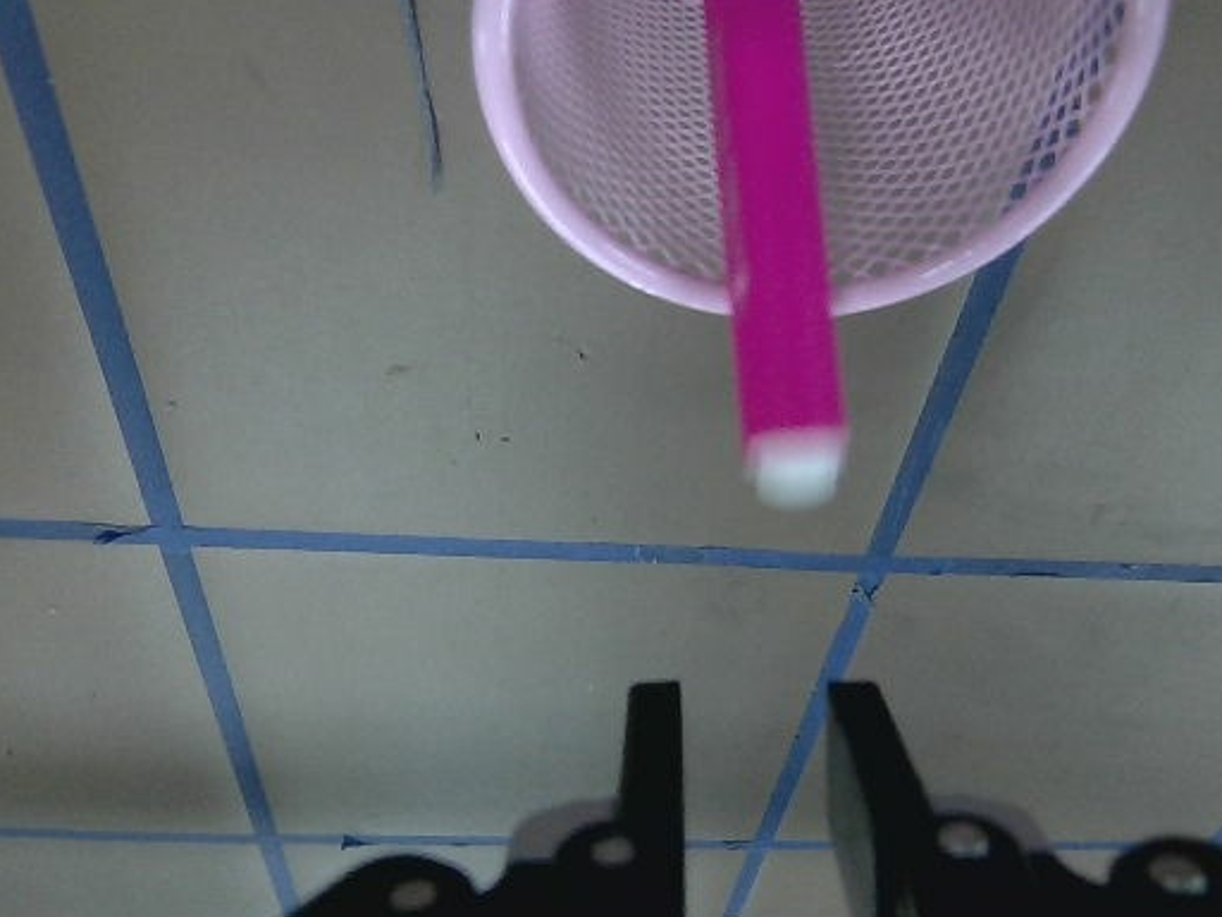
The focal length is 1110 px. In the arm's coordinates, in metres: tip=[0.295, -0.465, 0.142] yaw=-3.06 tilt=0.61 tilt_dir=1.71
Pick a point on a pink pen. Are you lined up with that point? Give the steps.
Pink pen: pixel (764, 127)
Going straight down, the gripper lands at: (687, 175)
Offset right in the picture ≈ 0.006 m
Offset up in the picture ≈ 0.065 m
Picture right, in the arm's axes = (cos(yaw), sin(yaw)) = (cos(-3.06), sin(-3.06)) = (-0.997, -0.082)
Picture up, in the arm's axes = (-sin(yaw), cos(yaw)) = (0.082, -0.997)
Move = offset right × picture right + offset up × picture up = 0.006 × (-0.997, -0.082) + 0.065 × (0.082, -0.997) = (-0.001, -0.065) m
Target = tip + move = (0.295, -0.465) + (-0.001, -0.065) = (0.294, -0.530) m
Distance to move = √((-0.001)² + (-0.065)²) = 0.065 m
Lined up (within 0.02 m)? 0.065 ≥ 0.02, so no
